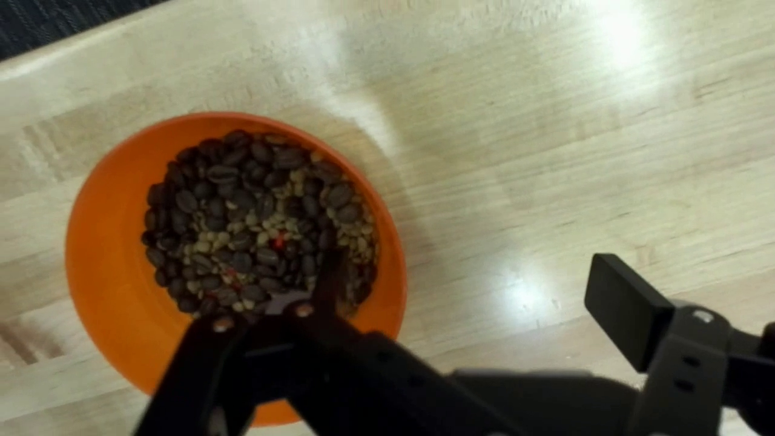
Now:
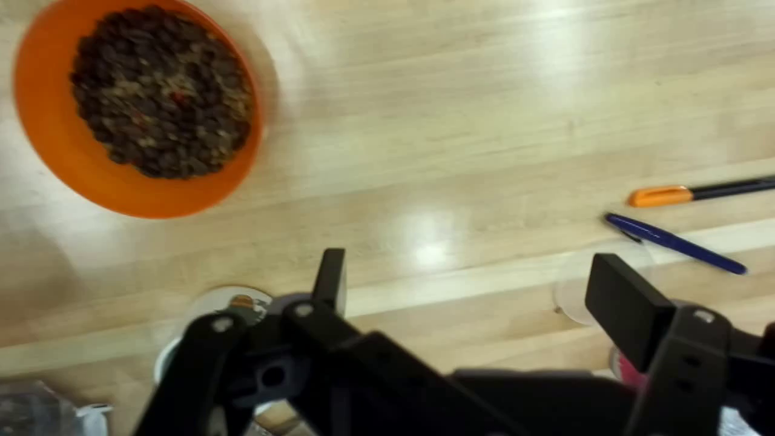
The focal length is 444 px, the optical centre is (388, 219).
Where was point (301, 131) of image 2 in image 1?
[442, 258]
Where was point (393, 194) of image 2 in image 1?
[581, 327]
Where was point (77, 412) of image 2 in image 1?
out of view
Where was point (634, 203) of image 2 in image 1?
out of view
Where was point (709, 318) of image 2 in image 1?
on the gripper
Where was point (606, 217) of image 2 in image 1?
out of view
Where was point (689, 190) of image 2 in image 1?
out of view
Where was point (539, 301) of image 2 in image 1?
out of view
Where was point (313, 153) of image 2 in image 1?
[460, 285]
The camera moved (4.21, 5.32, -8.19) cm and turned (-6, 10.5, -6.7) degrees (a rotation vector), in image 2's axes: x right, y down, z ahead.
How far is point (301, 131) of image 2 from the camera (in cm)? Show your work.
Match in image 1: (442, 258)
Lens distortion: small
With the camera's turn undone = (442, 258) rotated by (6, -10.5, 6.7) degrees = (358, 213)
Parallax in y = 213 - 131 = 82 px
Pixels from centre = 213 - 219 = -6 px
Depth = (focal length × move down - pixels from centre × move ahead) / parallax = (444 × 5.32 - (-6) × (-8.19)) / 82 = (2362.08 - 49.14) / 82 = 2312.94 / 82 = 28.2 cm
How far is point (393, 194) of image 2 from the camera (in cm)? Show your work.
Match in image 1: (581, 327)
Lens distortion: small
With the camera's turn undone = (581, 327) rotated by (6, -10.5, 6.7) degrees = (478, 290)
Parallax in y = 290 - 194 = 96 px
Pixels from centre = 290 - 219 = 71 px
Depth = (focal length × move down - pixels from centre × move ahead) / parallax = (444 × 5.32 - 71 × (-8.19)) / 96 = (2362.08 - (-581.49)) / 96 = 2943.57 / 96 = 30.7 cm
